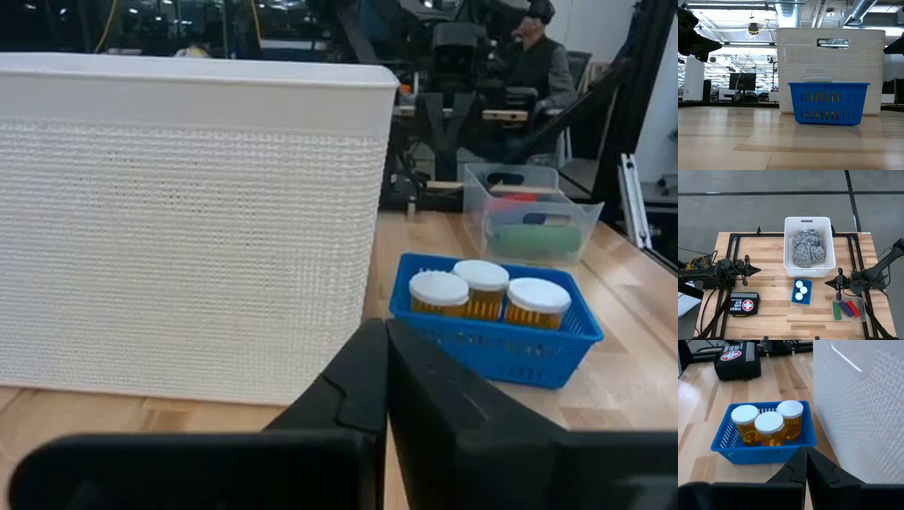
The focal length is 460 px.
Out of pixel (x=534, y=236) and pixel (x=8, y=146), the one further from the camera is pixel (x=534, y=236).
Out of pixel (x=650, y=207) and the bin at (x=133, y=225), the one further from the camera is pixel (x=650, y=207).
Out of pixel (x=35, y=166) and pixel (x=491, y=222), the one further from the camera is pixel (x=491, y=222).
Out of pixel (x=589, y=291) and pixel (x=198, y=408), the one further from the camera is pixel (x=589, y=291).
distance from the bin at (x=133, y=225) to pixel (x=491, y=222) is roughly seventeen inches
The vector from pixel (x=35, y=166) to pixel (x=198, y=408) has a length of seven inches.
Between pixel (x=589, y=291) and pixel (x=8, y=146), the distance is twenty-one inches.
